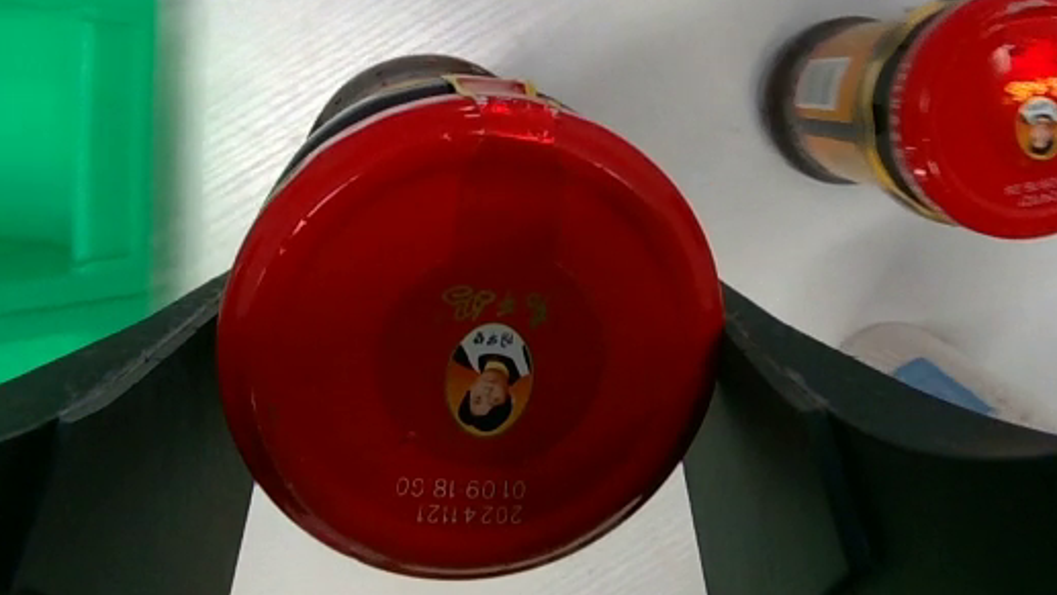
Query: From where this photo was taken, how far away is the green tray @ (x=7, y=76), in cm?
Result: Looks like 33 cm.
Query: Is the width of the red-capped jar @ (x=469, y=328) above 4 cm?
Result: yes
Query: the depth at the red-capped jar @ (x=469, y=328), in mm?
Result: 99 mm from the camera.
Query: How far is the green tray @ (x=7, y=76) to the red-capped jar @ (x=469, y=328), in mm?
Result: That's roughly 314 mm.
